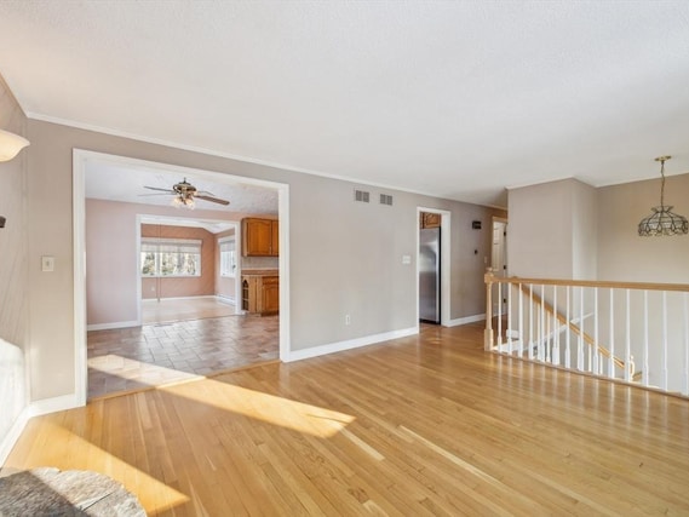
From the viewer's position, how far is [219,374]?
3.44 metres

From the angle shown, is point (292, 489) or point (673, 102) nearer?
point (292, 489)

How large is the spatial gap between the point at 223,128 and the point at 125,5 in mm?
1377

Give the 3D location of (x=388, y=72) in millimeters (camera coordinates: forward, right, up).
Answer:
(1974, 267, 1151)

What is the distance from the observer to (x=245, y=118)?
8.55 ft

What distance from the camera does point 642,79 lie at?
81.7 inches

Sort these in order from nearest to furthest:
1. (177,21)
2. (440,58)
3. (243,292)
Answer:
(177,21), (440,58), (243,292)

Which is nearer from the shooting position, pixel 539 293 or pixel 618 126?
pixel 618 126

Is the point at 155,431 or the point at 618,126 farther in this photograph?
the point at 618,126

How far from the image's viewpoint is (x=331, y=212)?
4.32m

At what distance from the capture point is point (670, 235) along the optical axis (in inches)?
179

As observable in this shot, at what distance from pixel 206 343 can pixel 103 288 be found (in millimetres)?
2599

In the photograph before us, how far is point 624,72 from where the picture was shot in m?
2.00

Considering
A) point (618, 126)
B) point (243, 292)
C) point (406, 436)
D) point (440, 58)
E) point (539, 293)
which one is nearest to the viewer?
point (440, 58)

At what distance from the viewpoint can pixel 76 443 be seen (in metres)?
2.13

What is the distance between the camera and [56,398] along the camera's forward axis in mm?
2580

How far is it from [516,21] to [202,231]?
1098 centimetres

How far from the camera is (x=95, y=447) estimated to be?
2.09 m

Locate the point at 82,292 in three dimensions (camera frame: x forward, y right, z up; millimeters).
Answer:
(2680, -2234, -289)

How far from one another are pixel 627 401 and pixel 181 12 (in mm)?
4205

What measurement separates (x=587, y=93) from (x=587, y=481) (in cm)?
245

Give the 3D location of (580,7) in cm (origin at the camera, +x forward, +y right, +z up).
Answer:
(149, 109, 116)

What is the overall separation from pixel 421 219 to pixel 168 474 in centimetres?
568
